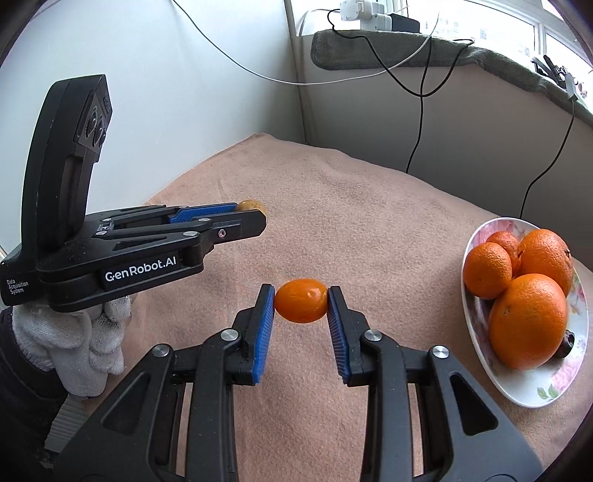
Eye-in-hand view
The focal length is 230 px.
distance from camera to point x=220, y=325 in inches? Just the number.
6.4
how far away is the glossy oval orange kumquat @ x=301, y=300 from point x=102, y=228
(in inches) Just the number.
5.0
Distance of point x=343, y=310 from camera < 2 in? Reply YES or NO.
NO
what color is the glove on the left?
Light grey
Is the camera closer to point x=343, y=211 than to the glossy oval orange kumquat @ x=301, y=300? Reply YES or NO.
NO
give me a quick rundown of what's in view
A gripper at the bottom has a small item between its jaws, over a surface covered in soft cloth. A plate of fruit sits on the right, and a gloved hand is by a second gripper device on the left. Cables hang down from a padded ledge by a window at the back.
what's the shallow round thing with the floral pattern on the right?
It's a plate with fruit on it.
